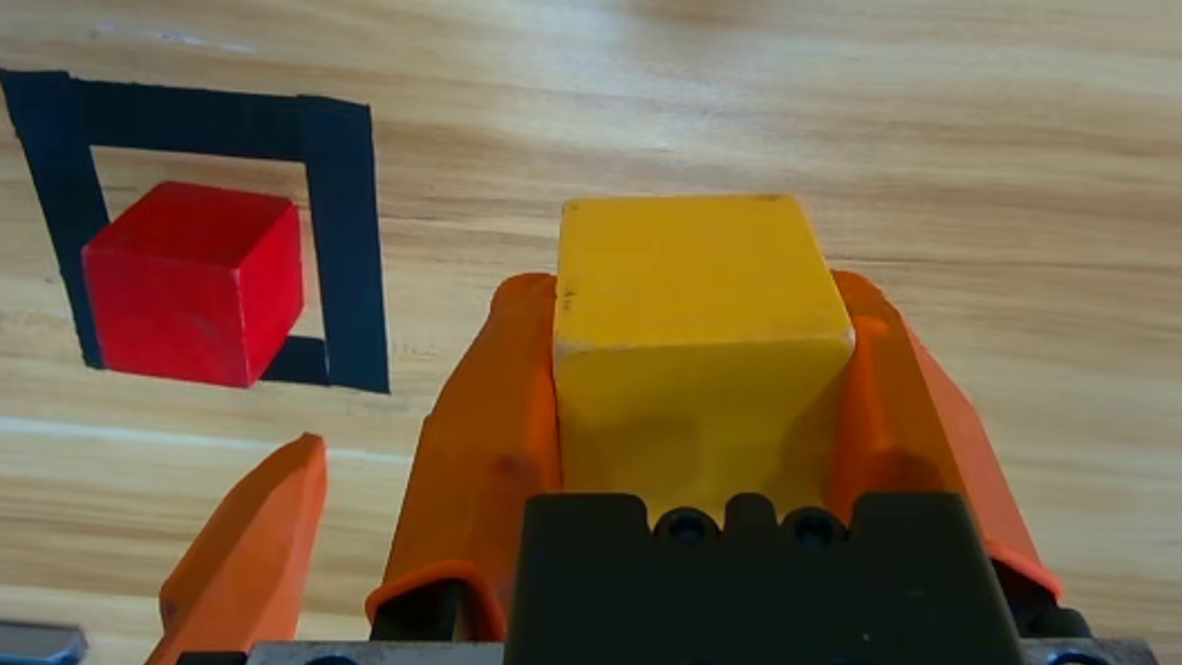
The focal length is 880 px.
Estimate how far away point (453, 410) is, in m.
0.11
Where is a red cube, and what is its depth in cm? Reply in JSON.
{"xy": [193, 283], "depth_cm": 22.2}
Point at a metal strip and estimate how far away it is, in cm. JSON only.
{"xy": [3, 643], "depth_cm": 35.5}
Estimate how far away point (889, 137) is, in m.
0.24
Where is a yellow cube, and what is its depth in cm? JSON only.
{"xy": [695, 330], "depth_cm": 11.6}
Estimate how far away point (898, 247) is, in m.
0.26
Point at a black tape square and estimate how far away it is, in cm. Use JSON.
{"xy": [341, 216], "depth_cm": 25.8}
